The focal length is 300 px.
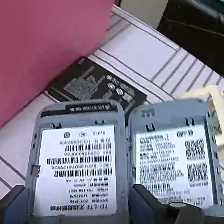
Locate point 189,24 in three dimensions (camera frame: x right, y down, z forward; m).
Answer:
(0.197, -0.219, 0.736)

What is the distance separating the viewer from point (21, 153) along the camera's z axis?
190mm

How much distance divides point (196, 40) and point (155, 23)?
321 millimetres

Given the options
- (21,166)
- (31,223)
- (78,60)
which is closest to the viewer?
(31,223)

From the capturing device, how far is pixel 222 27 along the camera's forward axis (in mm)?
694

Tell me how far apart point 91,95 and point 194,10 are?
58.0 centimetres

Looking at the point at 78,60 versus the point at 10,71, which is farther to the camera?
the point at 78,60

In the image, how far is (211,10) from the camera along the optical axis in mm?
695

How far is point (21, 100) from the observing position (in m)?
0.20

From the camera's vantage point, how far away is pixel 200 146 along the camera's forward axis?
19.5 cm

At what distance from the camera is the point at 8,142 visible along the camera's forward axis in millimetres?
193

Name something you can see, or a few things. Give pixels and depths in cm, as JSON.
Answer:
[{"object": "cream plastic clip", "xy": [221, 117], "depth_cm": 20.9}, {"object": "black battery", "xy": [95, 89], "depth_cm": 23.0}]

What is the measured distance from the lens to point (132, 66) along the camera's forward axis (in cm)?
26.9

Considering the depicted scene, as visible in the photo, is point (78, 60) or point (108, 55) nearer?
point (78, 60)

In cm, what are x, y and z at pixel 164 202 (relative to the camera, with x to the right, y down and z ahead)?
(3.2, 5.3, 17.6)

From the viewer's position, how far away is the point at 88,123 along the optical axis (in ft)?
0.53

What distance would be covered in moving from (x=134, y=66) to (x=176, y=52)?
58 mm

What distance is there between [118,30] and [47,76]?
0.11m
